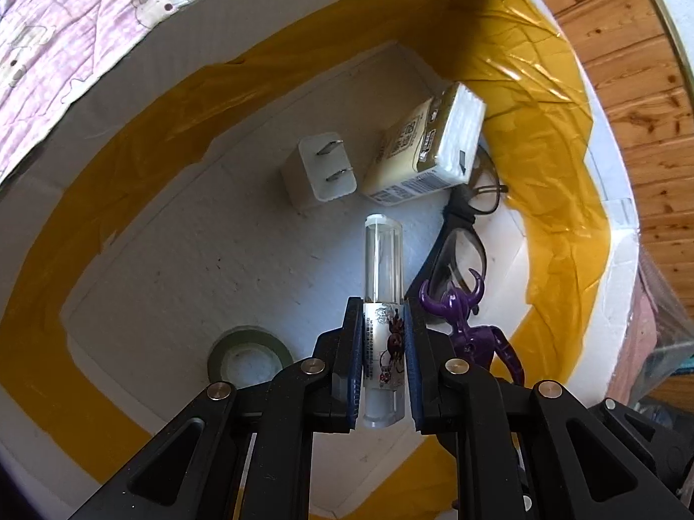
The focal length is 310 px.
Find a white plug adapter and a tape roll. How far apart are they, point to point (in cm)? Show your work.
White plug adapter: at (318, 175), depth ≈ 13.3 cm
Tape roll: at (247, 353), depth ≈ 14.0 cm
Gap in the image plane ≈ 9.7 cm
Depth gap = 14.0 - 13.3 = 0.7 cm
Distance = √(gap in the image plane² + depth gap²) = √(9.7² + 0.7²) = 9.7 cm
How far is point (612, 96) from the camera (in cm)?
36.8
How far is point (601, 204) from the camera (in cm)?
19.4
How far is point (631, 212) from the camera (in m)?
0.176
